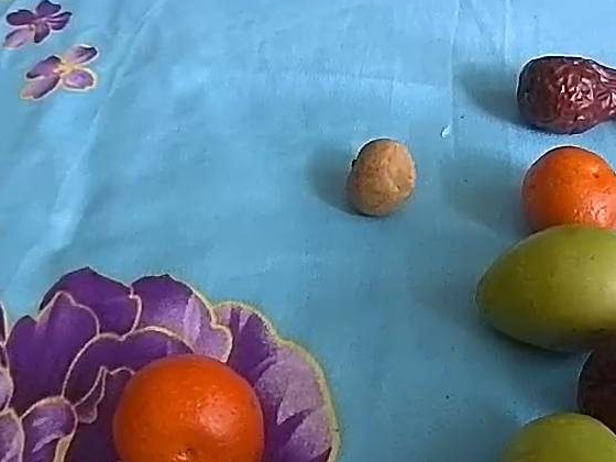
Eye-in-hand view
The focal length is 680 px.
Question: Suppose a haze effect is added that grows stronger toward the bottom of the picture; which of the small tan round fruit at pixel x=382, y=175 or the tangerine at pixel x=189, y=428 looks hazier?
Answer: The tangerine

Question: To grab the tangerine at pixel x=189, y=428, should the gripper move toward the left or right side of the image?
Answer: Left

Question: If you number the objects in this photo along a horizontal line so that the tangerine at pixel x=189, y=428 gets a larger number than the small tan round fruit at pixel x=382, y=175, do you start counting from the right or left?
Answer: Right

